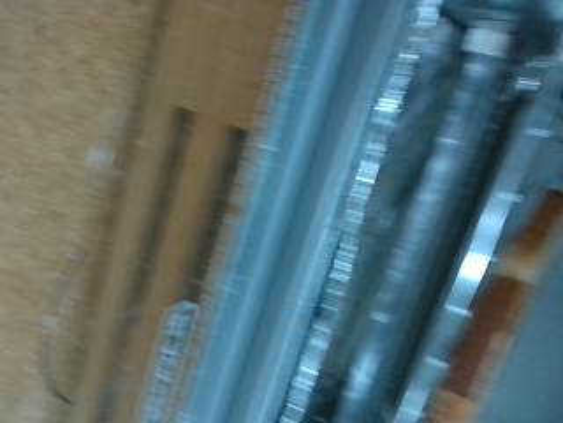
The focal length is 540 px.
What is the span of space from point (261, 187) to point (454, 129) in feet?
0.428

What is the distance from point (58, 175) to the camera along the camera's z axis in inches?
7.15

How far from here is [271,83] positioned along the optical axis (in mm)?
168

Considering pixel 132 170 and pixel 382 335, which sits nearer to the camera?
pixel 132 170

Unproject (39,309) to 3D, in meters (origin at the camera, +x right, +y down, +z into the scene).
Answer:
(-0.091, 0.036, 0.198)

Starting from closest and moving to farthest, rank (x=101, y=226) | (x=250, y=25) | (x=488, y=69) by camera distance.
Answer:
(x=250, y=25) < (x=101, y=226) < (x=488, y=69)

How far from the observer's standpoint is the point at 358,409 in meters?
0.297

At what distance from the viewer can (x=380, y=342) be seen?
0.287 metres

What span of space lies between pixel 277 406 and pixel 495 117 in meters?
0.163

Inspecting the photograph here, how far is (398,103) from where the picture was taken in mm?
166

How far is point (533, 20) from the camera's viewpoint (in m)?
0.217

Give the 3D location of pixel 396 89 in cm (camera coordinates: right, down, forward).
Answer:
(3.2, -3.6, 16.4)

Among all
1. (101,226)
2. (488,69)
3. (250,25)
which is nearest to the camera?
(250,25)

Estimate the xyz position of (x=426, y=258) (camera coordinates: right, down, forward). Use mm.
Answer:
(70, 25, 275)

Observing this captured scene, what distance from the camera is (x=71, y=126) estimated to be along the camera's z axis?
0.581ft

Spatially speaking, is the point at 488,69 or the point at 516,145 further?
the point at 488,69

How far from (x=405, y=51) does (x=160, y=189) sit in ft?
0.326

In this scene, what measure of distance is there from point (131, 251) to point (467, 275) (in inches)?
4.94

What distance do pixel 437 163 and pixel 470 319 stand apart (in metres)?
0.109

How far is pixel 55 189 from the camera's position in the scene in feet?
0.598

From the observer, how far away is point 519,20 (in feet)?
0.722

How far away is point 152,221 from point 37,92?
0.203 feet

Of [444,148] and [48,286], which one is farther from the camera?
[444,148]
